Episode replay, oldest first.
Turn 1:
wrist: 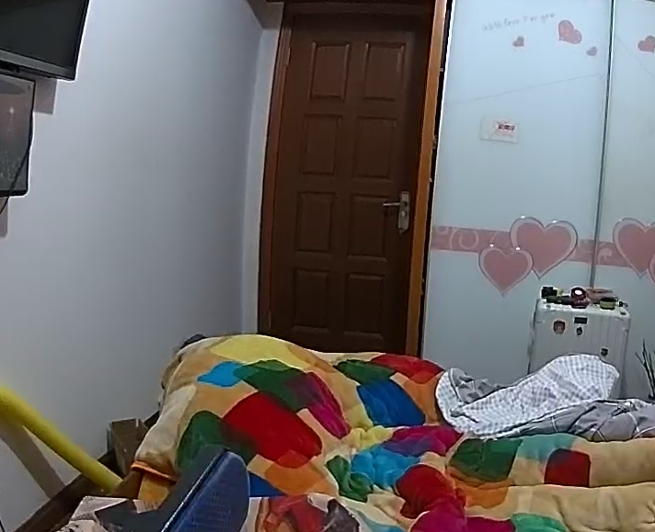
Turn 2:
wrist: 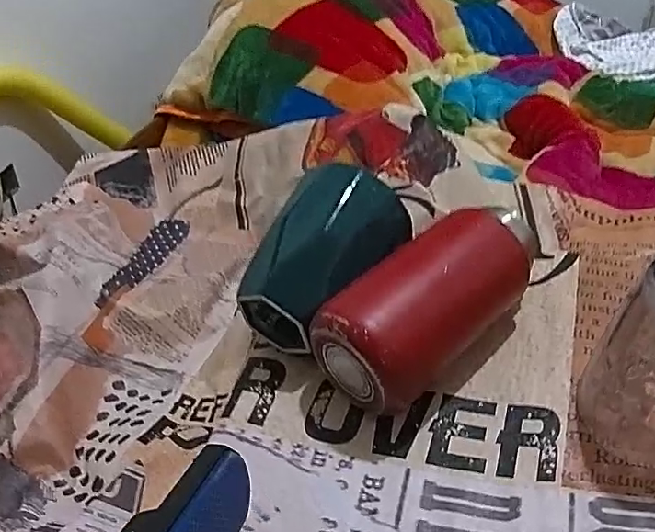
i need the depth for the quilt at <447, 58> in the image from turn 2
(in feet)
2.7 ft

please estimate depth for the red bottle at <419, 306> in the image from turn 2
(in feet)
0.8 ft

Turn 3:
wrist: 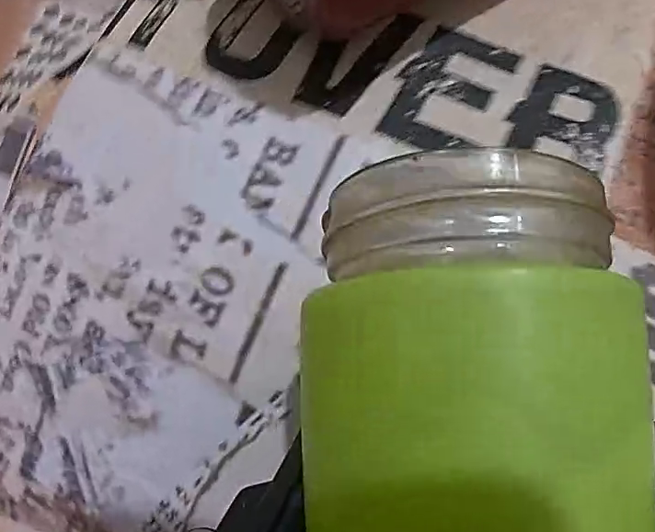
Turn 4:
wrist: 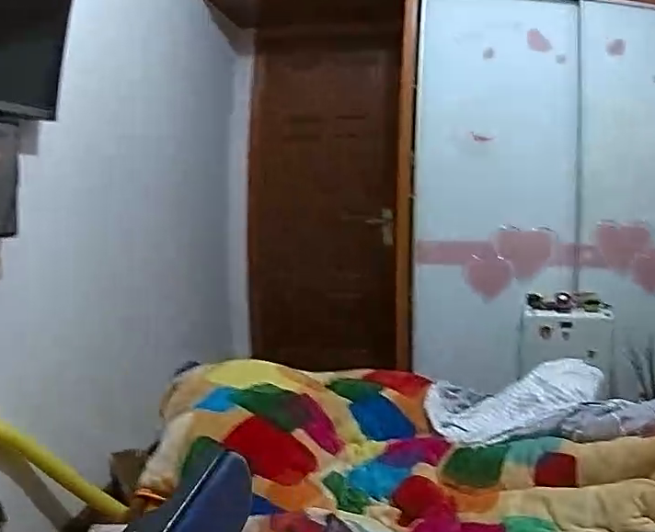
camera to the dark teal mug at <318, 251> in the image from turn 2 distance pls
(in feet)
0.9 ft

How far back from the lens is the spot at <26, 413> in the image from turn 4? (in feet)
4.8 ft

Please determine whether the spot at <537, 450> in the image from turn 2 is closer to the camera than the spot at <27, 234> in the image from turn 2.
yep

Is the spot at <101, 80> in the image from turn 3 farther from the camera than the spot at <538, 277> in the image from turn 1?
nope

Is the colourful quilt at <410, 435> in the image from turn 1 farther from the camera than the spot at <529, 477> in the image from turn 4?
yep

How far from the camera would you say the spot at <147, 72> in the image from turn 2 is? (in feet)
5.3 ft

